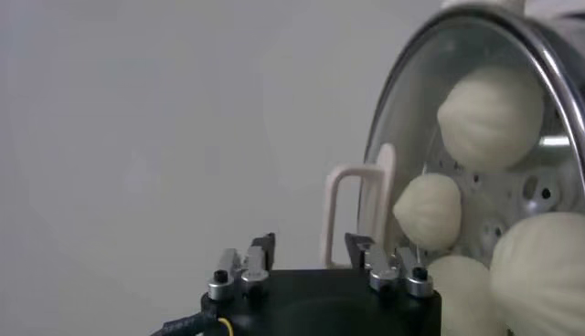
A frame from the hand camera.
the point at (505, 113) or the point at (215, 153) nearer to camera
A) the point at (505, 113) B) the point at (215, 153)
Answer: A
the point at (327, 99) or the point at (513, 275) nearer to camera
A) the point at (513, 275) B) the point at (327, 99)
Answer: A
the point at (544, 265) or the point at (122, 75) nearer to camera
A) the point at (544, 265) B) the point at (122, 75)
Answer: A
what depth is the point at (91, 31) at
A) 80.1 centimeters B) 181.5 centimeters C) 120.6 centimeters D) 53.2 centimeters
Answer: D
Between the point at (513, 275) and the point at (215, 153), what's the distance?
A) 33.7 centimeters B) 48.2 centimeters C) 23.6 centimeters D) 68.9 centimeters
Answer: B
